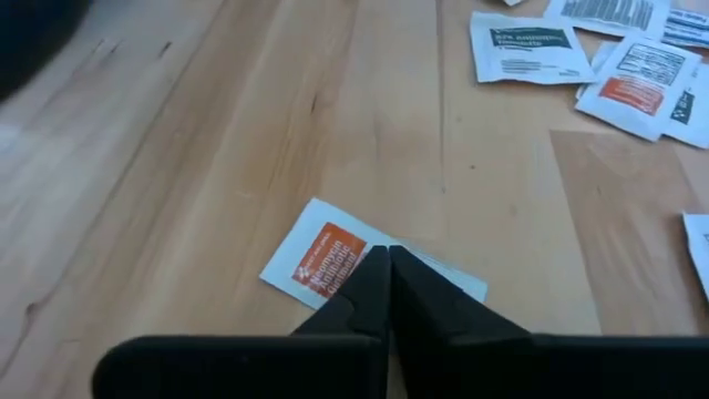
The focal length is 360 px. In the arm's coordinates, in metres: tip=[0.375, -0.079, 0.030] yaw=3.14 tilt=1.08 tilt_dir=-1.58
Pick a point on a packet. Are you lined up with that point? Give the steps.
Packet: pixel (328, 257)
Going straight down, the gripper lands at: (390, 265)
Offset right in the picture ≈ -0.018 m
Offset up in the picture ≈ -0.005 m (measured parallel to the ground, though from here the point appears above the landing spot)
Picture right, in the arm's axes = (cos(yaw), sin(yaw)) = (cos(3.14), sin(3.14)) = (-1.000, 0.002)
Picture up, in the arm's axes = (-sin(yaw), cos(yaw)) = (-0.002, -1.000)
Move = offset right * picture right + offset up * picture up = -0.018 * (-1.000, 0.002) + (-0.005) * (-0.002, -1.000) = (0.018, 0.005) m
Goal = tip + move = (0.375, -0.079) + (0.018, 0.005) = (0.393, -0.074) m
Length of the move = sqrt(0.018^2 + 0.005^2) = 0.019 m
Lined up (within 0.02 m)? 0.019 < 0.02, so yes
